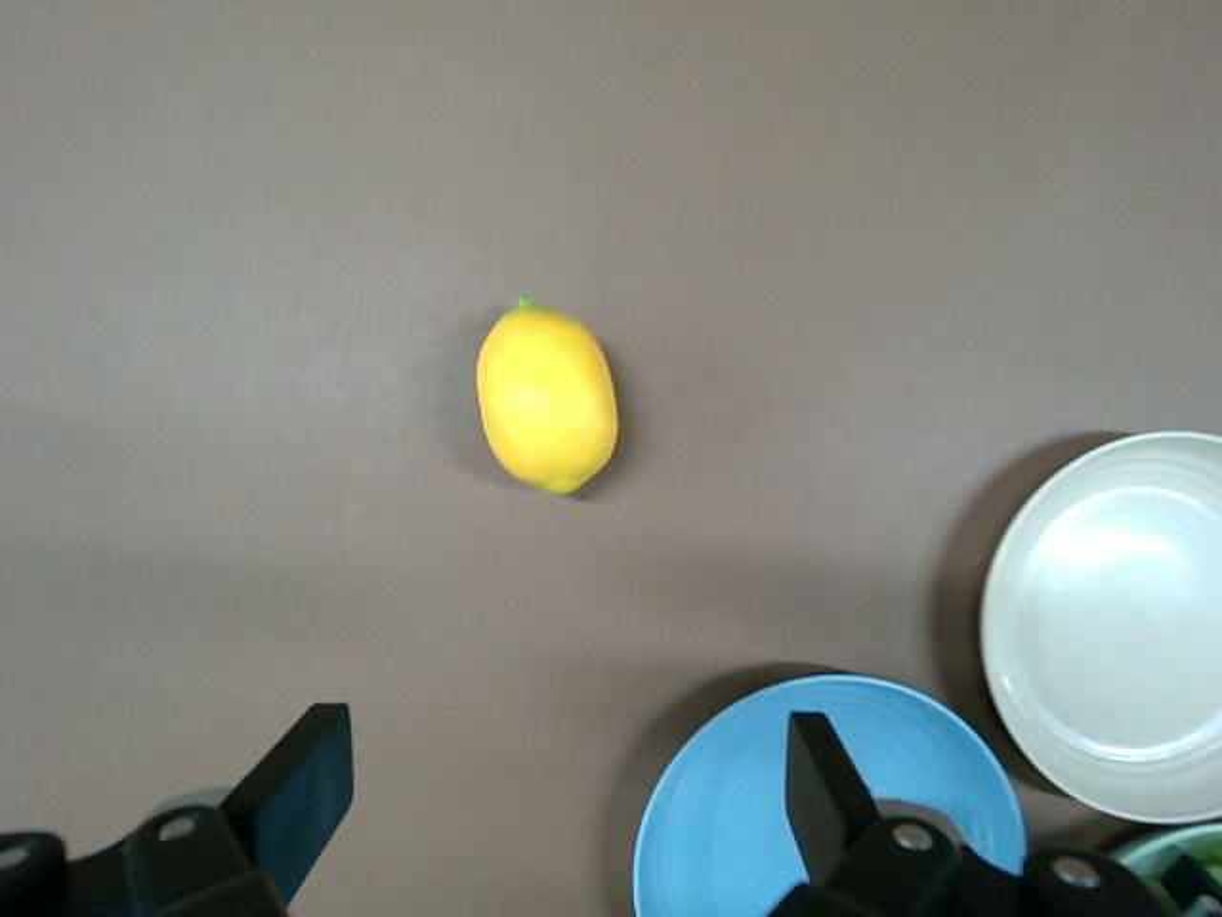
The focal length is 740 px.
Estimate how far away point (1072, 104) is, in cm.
39.1
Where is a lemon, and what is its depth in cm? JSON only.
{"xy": [548, 415], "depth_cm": 31.9}
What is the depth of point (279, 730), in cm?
37.5
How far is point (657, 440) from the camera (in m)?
0.382
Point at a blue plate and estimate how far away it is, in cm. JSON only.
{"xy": [715, 841], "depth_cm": 37.9}
